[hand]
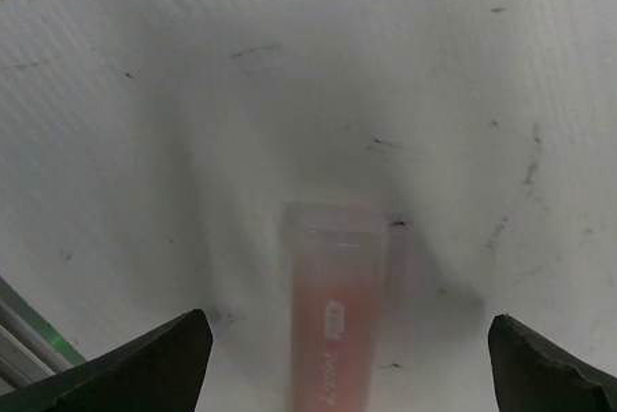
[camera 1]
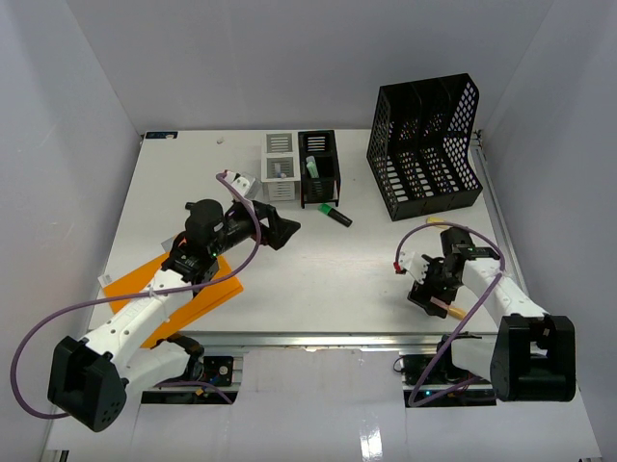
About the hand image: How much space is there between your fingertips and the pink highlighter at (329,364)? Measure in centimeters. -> ~1.3 cm.
